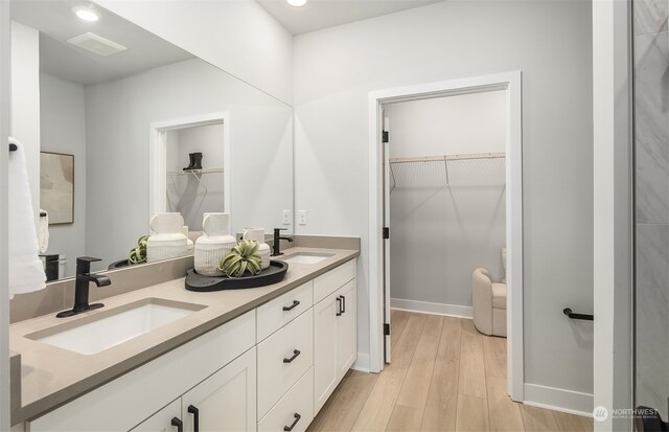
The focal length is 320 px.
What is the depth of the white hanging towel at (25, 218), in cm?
61.1
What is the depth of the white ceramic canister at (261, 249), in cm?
180.2
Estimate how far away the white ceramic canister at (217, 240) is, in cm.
153.6
